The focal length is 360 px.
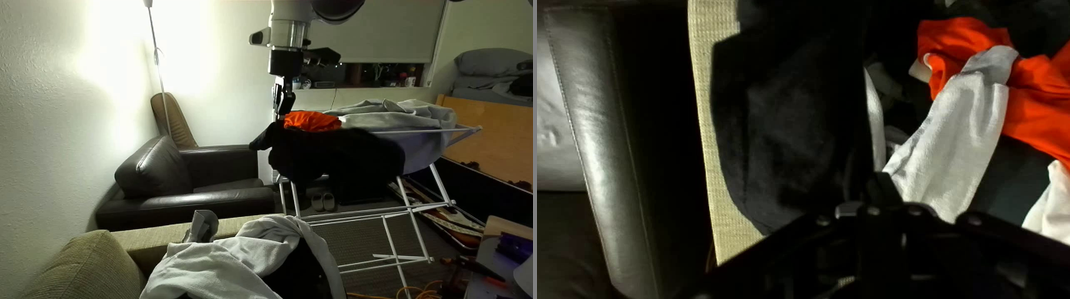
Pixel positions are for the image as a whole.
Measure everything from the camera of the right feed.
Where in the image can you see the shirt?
[791,116]

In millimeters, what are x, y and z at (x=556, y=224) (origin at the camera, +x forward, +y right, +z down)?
(911, -616, 188)

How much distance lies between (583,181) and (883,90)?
818 mm

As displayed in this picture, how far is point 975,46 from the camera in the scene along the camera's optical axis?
1.840 feet

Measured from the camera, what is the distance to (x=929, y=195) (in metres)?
0.50

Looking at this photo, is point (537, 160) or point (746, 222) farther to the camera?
point (537, 160)

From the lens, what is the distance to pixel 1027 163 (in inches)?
20.31

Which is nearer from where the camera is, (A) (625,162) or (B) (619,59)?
(B) (619,59)

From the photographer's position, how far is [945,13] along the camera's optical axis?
0.60 meters

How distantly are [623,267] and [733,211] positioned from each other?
11.47 inches

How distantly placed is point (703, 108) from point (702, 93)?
0.03 metres

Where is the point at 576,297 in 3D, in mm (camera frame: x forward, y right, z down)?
(760, -476, 311)

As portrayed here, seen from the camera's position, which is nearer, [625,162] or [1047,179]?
[1047,179]

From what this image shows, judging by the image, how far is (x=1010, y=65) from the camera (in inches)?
20.34

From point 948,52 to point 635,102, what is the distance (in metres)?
0.53

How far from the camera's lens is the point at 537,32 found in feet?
2.71

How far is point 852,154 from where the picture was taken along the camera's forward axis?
0.531 feet

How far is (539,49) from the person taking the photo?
2.761ft
